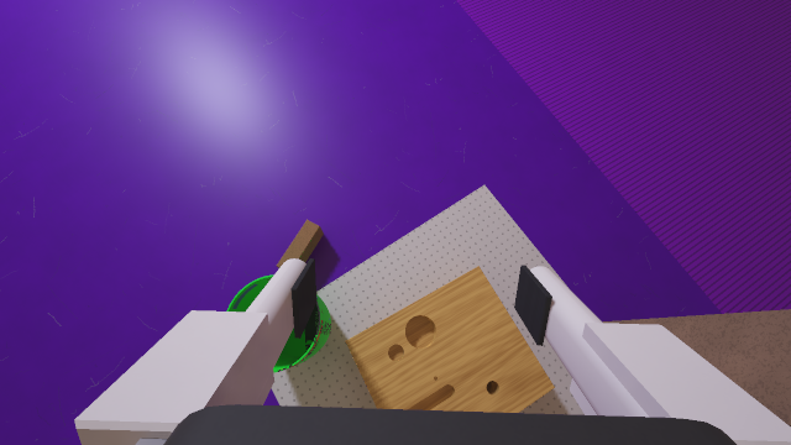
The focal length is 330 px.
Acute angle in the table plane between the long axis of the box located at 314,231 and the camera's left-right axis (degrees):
62
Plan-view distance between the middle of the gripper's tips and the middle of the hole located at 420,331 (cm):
3.8
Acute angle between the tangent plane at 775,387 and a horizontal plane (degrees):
90
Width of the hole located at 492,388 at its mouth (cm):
1.4
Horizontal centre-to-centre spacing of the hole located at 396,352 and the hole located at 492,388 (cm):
11.3
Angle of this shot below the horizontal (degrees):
71
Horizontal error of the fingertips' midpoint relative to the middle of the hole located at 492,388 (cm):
13.5
